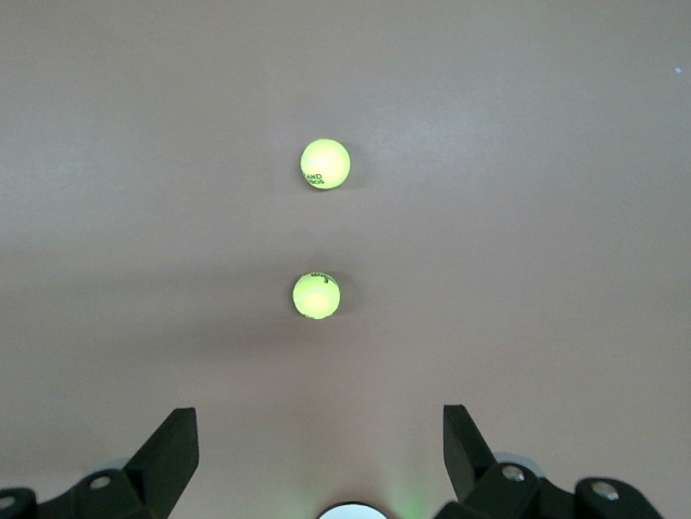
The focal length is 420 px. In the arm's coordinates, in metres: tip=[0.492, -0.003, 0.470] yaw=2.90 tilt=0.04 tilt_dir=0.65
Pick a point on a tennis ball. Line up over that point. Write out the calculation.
Tennis ball: pixel (325, 162)
Where the gripper would land: (346, 254)
Gap right in the image ~ -0.025 m
Gap up in the image ~ 0.131 m
Image right, in the arm's axes = (cos(yaw), sin(yaw)) = (cos(2.90), sin(2.90)) = (-0.971, 0.239)
Image up, in the arm's axes = (-sin(yaw), cos(yaw)) = (-0.239, -0.971)
Move = gap right * image right + gap up * image up = -0.025 * (-0.971, 0.239) + 0.131 * (-0.239, -0.971) = (-0.007, -0.133) m
Goal = tip + move = (0.492, -0.003) + (-0.007, -0.133) = (0.485, -0.136) m
Length of the move = sqrt((-0.007)**2 + (-0.133)**2) = 0.133 m
Already lined up (within 0.02 m)? 0.133 >= 0.02, so no
